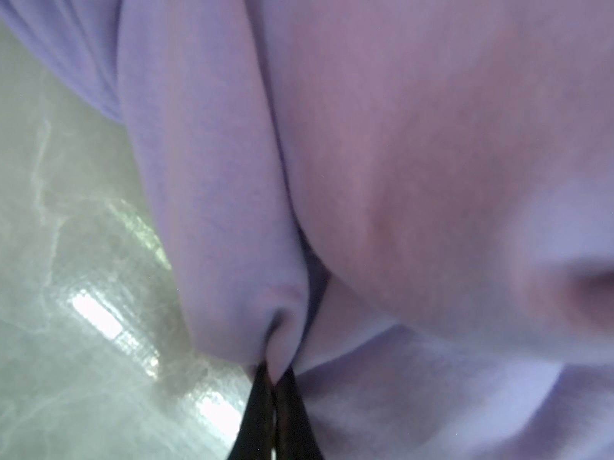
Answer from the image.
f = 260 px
[request] Give an estimate of the distance between point x=76, y=283 and point x=54, y=64. (Unit: centimeters) Roughly is fine. Say it as you would aloud.
[reply] six centimetres
[request] I'm wondering how far point x=124, y=93 is from point x=100, y=63. (Unit: centimeters) Roughly is fine. Say it as you would aloud.
[reply] one centimetre
[request] I want to know how far the marble floor at x=16, y=238 is from point x=145, y=152. (Unit: centimeters) Roughly is fine. Say it as you would aloud.
[reply] five centimetres
